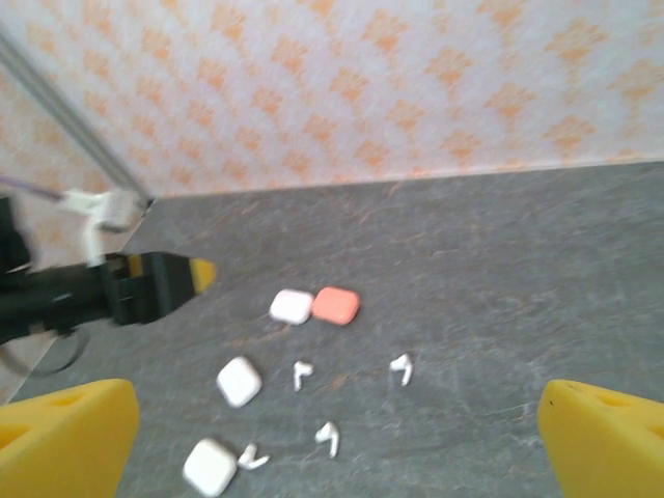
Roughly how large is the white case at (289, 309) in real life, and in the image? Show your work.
True size ≈ 4.6 cm
Endpoints: (287, 323), (293, 289)
Apparent size = √((293 − 287)² + (323 − 289)²) = 35 px
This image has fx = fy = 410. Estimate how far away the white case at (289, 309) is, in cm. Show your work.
Depth = focal length × true size ÷ apparent size = 410 × 4.6 ÷ 35 = 53.9 cm
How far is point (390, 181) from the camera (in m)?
0.668
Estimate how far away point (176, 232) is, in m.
0.784
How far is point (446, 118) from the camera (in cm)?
58.3
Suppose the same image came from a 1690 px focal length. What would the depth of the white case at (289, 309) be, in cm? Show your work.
Depth = focal length × true size ÷ apparent size = 1690 × 4.6 ÷ 35 = 222.1 cm
